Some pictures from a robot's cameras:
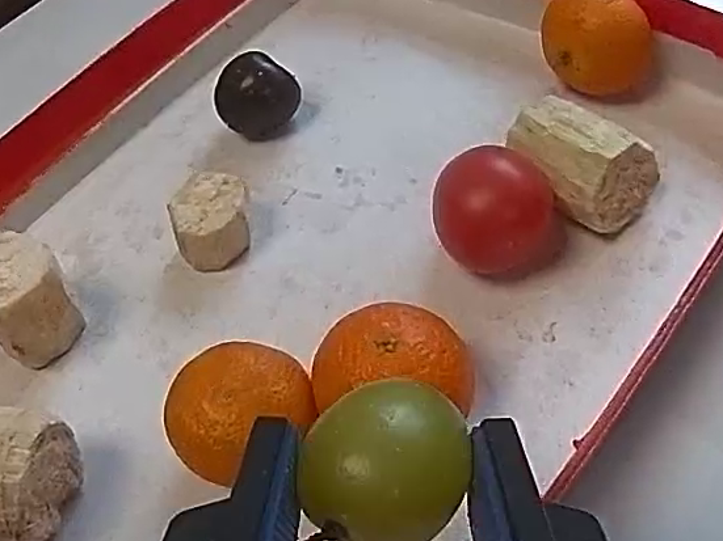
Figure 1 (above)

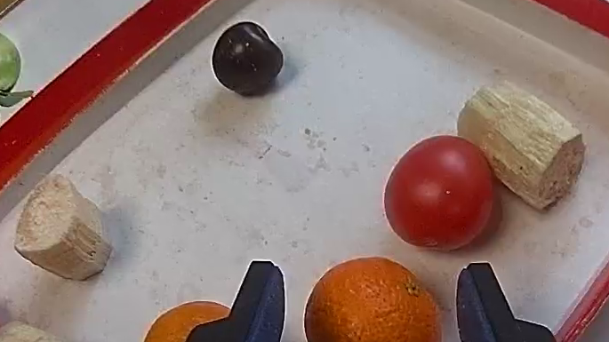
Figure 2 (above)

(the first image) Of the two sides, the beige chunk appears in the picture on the right.
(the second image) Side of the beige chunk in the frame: right.
